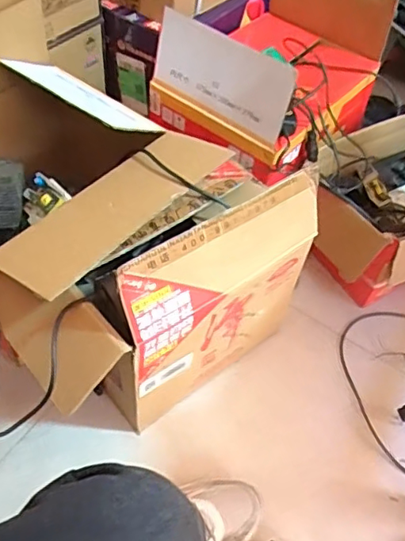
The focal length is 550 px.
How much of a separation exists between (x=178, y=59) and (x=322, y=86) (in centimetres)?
25.4

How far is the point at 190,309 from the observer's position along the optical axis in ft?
2.297

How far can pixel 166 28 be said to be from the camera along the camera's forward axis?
3.029 feet

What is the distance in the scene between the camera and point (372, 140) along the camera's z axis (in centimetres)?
110.2

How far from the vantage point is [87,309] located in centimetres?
70.1

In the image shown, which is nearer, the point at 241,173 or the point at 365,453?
the point at 241,173

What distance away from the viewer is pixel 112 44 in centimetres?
110.7

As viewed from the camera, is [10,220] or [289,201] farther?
[10,220]

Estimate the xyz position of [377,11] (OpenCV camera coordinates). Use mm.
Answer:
(329, -486, 1012)

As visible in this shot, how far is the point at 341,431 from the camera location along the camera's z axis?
3.070 feet

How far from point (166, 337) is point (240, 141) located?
1.304 ft

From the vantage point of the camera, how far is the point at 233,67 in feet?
2.929

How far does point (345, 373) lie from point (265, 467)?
8.64 inches

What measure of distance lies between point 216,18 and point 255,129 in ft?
1.024

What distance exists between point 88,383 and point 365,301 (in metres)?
0.584

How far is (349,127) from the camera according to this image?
1.158 m

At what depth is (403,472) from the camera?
0.890m

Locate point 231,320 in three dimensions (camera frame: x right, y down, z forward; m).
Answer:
(0.042, 0.072, 0.814)

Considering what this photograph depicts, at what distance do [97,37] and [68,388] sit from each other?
2.401ft

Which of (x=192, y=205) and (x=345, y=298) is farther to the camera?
(x=345, y=298)

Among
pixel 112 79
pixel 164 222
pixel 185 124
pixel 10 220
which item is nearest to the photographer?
pixel 164 222

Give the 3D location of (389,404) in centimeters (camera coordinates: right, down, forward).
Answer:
(31.5, 22.3, 95.4)

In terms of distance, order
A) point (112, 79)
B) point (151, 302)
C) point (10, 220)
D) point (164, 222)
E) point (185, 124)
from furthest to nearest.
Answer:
point (112, 79)
point (185, 124)
point (10, 220)
point (164, 222)
point (151, 302)
